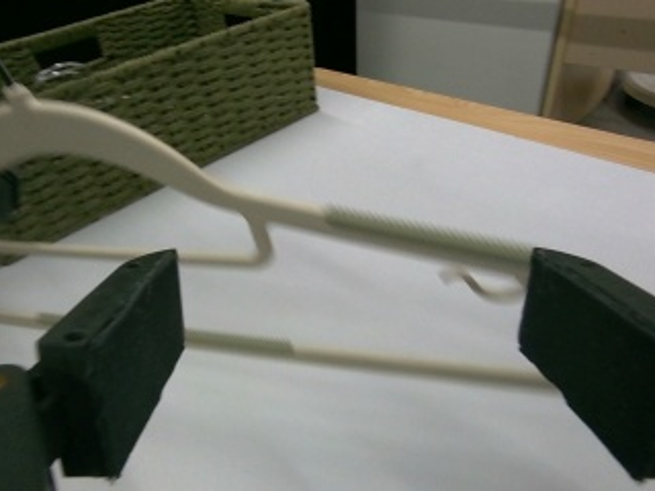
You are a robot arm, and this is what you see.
1. What's the depth of the spot at pixel x=498, y=158 in this frame? Tell me briefly.
About 417mm.
2. Which one is farther, camera-wise: the spot at pixel x=246, y=48 or the spot at pixel x=5, y=350? Tell me briefly.
My answer is the spot at pixel x=246, y=48.
3. Distance of the spot at pixel x=498, y=158 relative to the spot at pixel x=246, y=48? Tell me briefly.
268mm
4. What distance separates the spot at pixel x=447, y=303 from the camera? Tell me briefly.
Maybe 289mm.
5. What's the range from the camera to the spot at pixel x=520, y=356? Tell me briefly.
The spot at pixel x=520, y=356 sits about 254mm away.
6. Which of the spot at pixel x=95, y=240 and the spot at pixel x=265, y=172 is the camera farther from? Tell me briefly.
It's the spot at pixel x=265, y=172.
